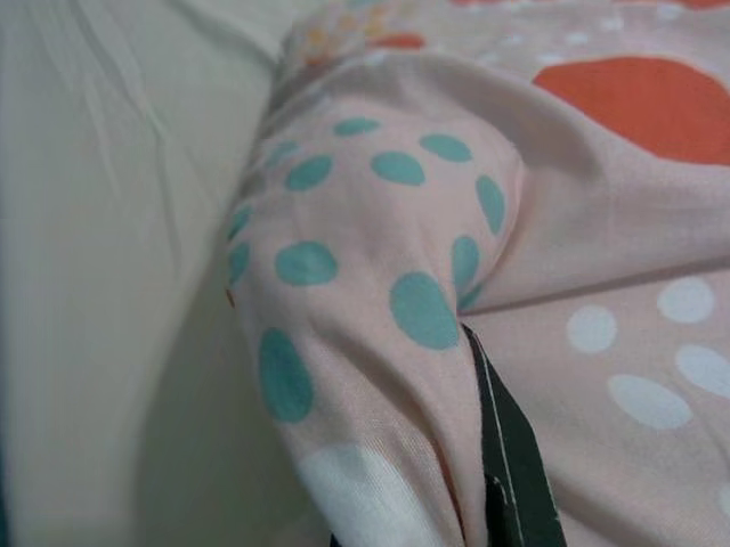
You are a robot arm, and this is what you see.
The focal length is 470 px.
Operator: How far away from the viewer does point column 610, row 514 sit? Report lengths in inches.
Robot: 3.4 inches.
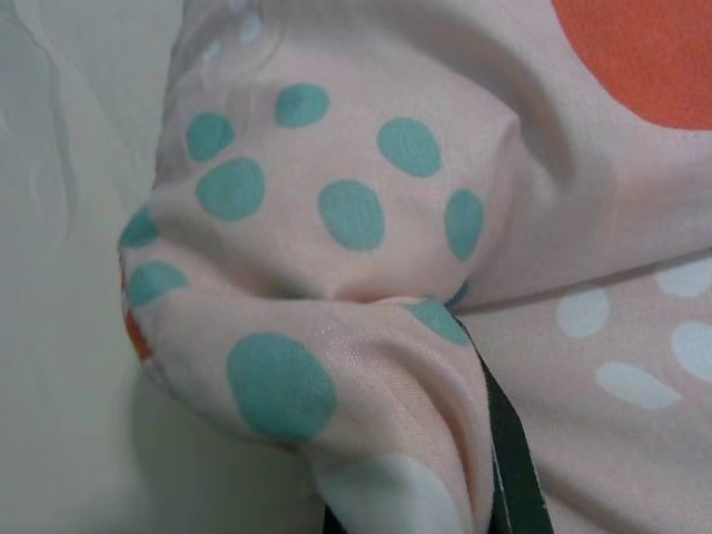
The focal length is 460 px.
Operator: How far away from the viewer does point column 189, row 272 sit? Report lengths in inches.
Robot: 2.7 inches.
